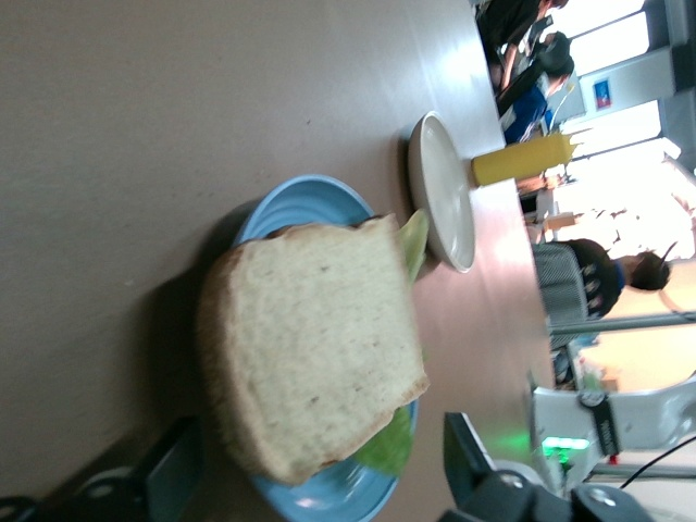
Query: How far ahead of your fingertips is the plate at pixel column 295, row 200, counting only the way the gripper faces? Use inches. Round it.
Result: 4
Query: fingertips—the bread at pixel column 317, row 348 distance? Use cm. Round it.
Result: 3
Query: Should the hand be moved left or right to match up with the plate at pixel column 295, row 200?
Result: left
